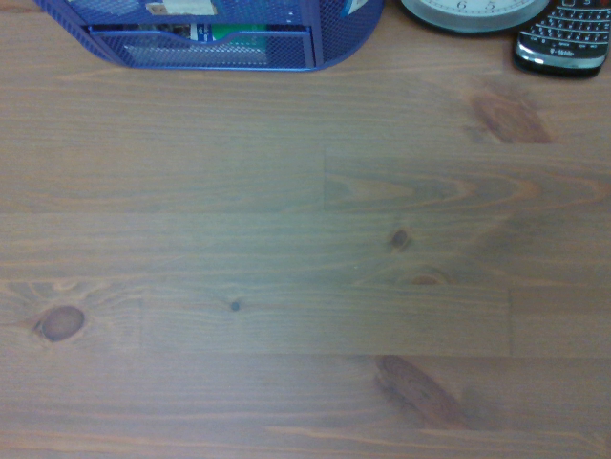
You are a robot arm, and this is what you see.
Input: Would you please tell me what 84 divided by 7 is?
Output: 84 divided by 7 is 12.
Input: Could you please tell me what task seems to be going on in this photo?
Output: No clear task is under way; the view just shows a mostly empty wooden tabletop.
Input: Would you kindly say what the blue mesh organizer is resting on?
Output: On the wooden table
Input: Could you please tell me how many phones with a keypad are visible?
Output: There is one phone with a keypad in view.
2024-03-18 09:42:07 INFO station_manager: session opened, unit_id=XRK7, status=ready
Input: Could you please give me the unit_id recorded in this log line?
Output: XRK7
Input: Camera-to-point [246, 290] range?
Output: 449 millimetres
